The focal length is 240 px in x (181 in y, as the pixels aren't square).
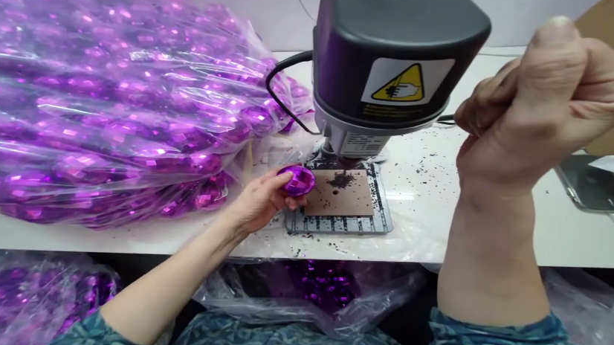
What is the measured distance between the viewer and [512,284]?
20.6 cm

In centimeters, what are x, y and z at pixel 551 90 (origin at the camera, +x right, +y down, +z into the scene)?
(11.2, -5.0, 11.9)

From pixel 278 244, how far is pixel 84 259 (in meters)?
0.887

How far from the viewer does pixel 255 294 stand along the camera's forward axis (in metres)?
0.437

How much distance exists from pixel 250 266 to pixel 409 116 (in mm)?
505

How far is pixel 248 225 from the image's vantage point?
0.303 m

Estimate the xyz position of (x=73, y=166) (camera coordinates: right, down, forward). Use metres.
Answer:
(-0.261, -0.008, 0.242)

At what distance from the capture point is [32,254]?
775 millimetres

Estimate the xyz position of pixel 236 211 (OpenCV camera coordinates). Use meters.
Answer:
(-0.091, 0.066, 0.290)

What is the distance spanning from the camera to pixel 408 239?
392 mm

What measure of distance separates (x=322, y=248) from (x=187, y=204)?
9.55 inches

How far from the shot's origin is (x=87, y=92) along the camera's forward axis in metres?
0.330

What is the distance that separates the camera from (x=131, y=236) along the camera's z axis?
39.6 cm

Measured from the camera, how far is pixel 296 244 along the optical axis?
386mm

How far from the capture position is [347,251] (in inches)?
15.01
